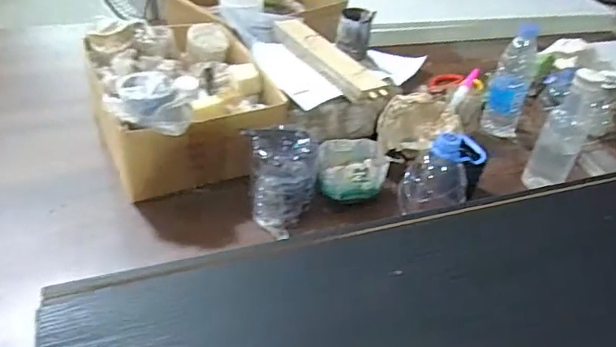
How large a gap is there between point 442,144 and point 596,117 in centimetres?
42.5

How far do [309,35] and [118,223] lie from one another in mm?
438

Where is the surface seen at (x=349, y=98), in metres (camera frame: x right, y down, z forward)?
(0.064, -0.116, 0.805)

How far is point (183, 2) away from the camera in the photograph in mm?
970

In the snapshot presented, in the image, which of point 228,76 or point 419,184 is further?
point 228,76

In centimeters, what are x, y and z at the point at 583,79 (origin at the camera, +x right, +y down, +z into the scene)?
(38.0, -13.0, 70.4)

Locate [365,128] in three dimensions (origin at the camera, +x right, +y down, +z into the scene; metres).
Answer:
(0.097, -0.075, 0.868)

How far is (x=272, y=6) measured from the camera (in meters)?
1.103

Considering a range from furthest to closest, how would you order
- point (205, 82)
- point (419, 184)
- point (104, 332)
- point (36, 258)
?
point (205, 82) > point (419, 184) > point (36, 258) > point (104, 332)

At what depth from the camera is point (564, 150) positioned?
2.548 feet

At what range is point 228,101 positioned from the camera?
0.736 m

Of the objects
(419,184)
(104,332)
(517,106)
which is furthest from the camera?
(517,106)

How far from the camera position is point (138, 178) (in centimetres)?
70.0

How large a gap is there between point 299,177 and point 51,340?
396 millimetres

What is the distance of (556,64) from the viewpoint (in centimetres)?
104.3

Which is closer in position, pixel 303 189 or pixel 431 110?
pixel 303 189

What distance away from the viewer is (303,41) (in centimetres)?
85.9

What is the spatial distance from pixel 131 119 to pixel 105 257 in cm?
17.6

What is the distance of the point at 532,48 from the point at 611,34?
67.7 centimetres

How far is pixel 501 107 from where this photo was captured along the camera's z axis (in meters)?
0.903

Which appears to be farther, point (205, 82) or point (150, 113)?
point (205, 82)

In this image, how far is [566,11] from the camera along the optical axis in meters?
1.342

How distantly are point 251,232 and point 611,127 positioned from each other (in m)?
0.698
